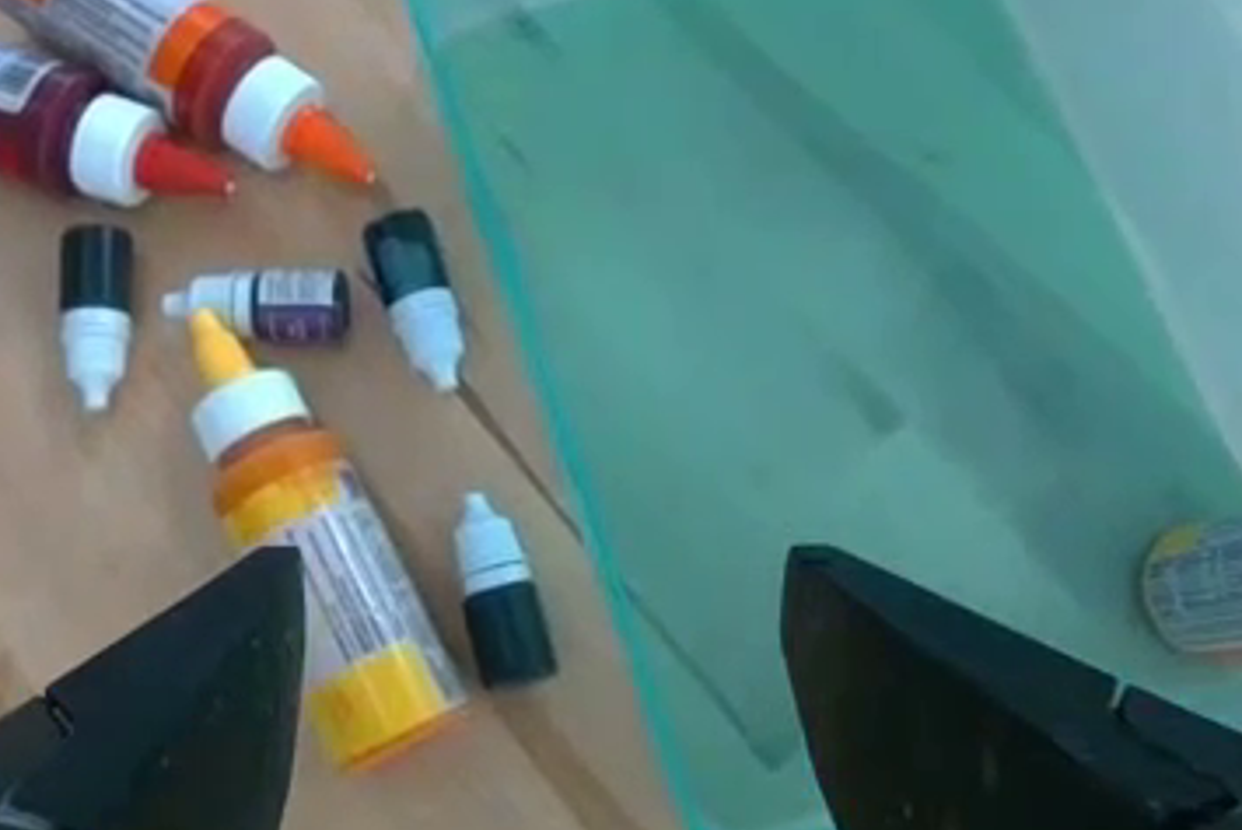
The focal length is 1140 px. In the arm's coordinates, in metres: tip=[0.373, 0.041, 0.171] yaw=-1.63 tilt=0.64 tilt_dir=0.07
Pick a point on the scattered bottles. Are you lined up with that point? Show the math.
Scattered bottles: pixel (225, 306)
Going straight down, the gripper lands at: (569, 691)
Gap right in the image ≈ -0.087 m
Gap up in the image ≈ 0.096 m
Image right, in the arm's axes = (cos(yaw), sin(yaw)) = (cos(-1.63), sin(-1.63)) = (-0.059, -0.998)
Image up, in the arm's axes = (-sin(yaw), cos(yaw)) = (0.998, -0.059)
Move = gap right × image right + gap up × image up = -0.087 × (-0.059, -0.998) + 0.096 × (0.998, -0.059) = (0.101, 0.081) m
New position = tip + move = (0.373, 0.041) + (0.101, 0.081) = (0.474, 0.122) m
Distance to move = √(0.101² + 0.081²) = 0.129 m
Lined up (within 0.02 m)? 0.129 ≥ 0.02, so no
